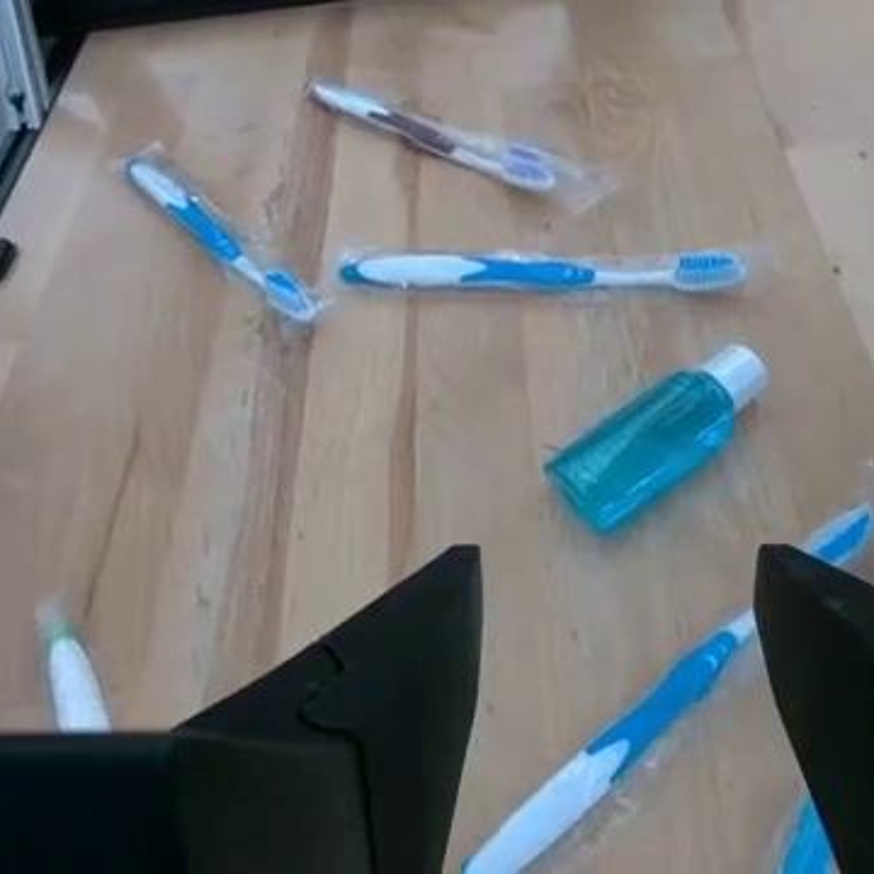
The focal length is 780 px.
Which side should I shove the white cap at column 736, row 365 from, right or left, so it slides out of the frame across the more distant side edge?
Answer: right
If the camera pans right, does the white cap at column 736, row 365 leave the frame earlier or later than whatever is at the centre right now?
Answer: later
